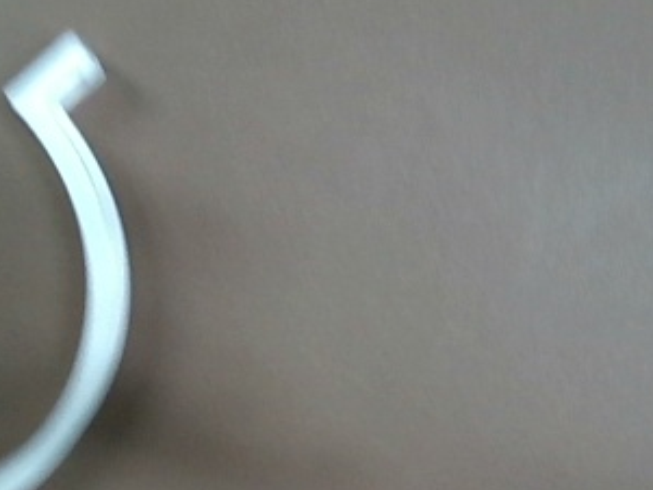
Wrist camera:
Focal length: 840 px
What's the as-the-crow-flies distance from the curved white strip at 85,400 to the surface at 419,11? Report lengths in inches.
Answer:
6.1
i need the depth for the curved white strip at 85,400
Report lengths in inches.
Answer:
9.8
The surface at 595,92 is how far from the camera? Report lengths in inches.
Answer:
10.7
Let me know the depth of the surface at 59,410. Report lengths in inches.
Answer:
9.8
How long would a straight line from the surface at 3,432 to the surface at 595,92 be? Report lengths in inches.
Answer:
8.5
